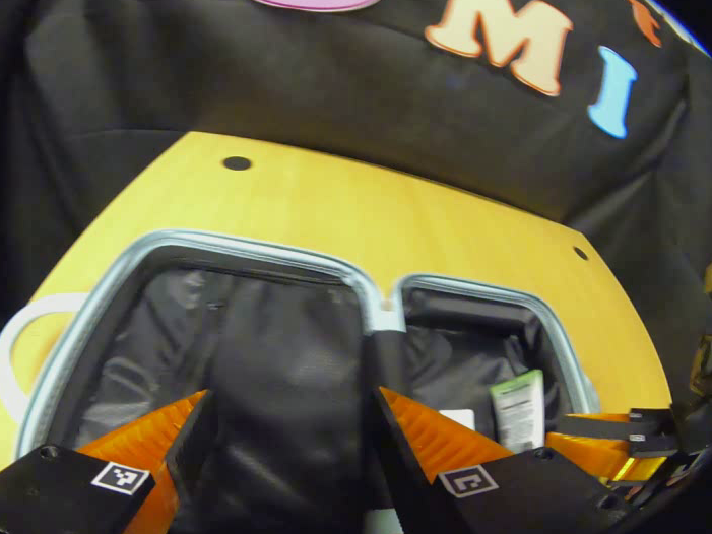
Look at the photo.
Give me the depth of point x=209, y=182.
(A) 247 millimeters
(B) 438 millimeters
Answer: B
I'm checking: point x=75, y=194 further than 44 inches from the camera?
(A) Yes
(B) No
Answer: B
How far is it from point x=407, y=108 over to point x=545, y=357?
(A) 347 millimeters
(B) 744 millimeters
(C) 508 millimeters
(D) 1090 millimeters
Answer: C
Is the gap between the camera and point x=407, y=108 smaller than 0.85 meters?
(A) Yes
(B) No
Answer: A
